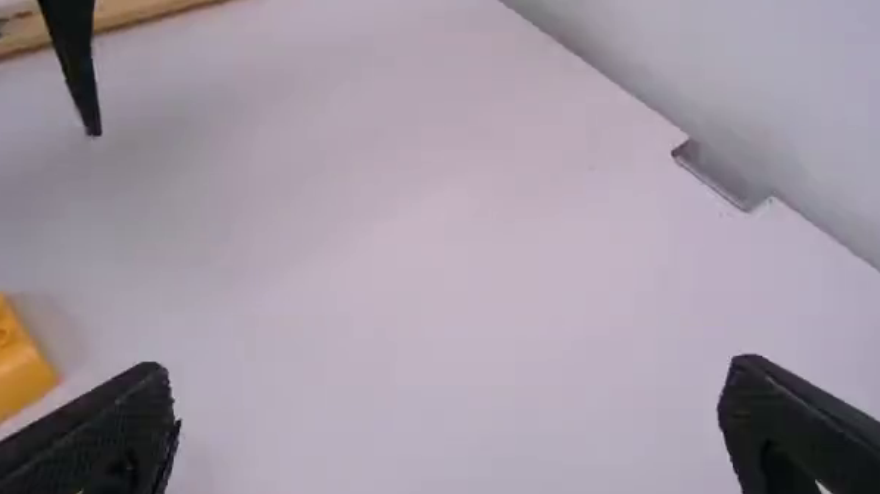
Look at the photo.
What about the yellow block @ (13, 375), within 12 centimetres of the jaw tips?
No
